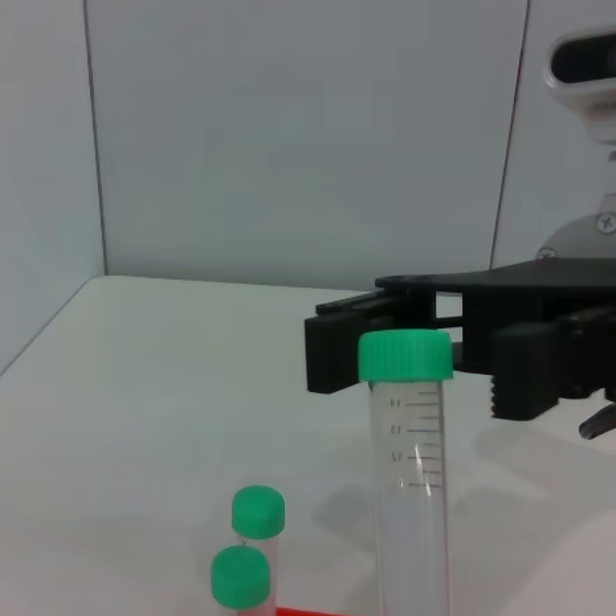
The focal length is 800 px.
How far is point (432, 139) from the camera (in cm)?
70.4
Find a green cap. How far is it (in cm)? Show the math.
Pixel: (241, 586)
Edges: (241, 546), (241, 608)
Span in the image = 608 - 546 = 62 px
Physical span ≈ 2.2 cm
Distance from the camera = focal length × physical span / span in the image = 800 × 2.2 / 62 = 28.4 cm
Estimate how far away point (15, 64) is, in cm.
58.4
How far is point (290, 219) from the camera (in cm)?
76.2
